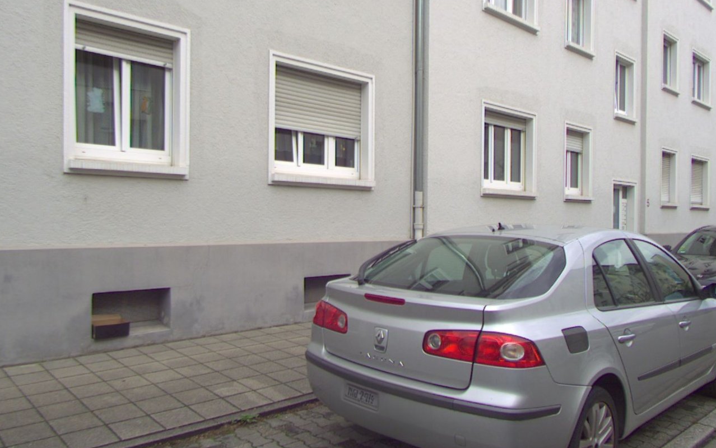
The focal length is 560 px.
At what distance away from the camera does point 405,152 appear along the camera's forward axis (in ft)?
28.2

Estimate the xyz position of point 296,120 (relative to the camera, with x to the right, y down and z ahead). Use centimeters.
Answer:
(-82, -132, 734)

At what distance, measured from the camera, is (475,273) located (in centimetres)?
491

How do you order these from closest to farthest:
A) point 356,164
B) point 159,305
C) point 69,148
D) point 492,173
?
point 69,148 → point 159,305 → point 356,164 → point 492,173

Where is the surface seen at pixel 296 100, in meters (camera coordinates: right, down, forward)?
(-0.82, -1.58, 7.35)

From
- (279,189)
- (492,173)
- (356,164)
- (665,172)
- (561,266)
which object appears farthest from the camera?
(665,172)

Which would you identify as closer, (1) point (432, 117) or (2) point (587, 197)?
(1) point (432, 117)

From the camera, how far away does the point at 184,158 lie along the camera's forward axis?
6079 millimetres

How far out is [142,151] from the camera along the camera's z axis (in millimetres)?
5976

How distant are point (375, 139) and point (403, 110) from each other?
727mm

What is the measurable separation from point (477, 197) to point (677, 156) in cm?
991

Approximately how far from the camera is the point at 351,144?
8371 mm

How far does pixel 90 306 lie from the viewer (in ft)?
18.0

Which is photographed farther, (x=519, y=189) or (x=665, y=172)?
(x=665, y=172)

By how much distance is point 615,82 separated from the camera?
44.7 ft

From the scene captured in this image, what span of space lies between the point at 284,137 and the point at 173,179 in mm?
1976

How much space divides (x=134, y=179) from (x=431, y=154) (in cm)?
465

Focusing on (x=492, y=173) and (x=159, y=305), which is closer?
(x=159, y=305)

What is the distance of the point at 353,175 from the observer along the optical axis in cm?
812

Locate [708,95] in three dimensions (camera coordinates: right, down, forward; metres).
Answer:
(11.21, -3.97, 18.41)

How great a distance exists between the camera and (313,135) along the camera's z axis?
7.70 meters

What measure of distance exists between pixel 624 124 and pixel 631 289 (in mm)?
11359

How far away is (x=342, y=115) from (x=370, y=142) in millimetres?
562
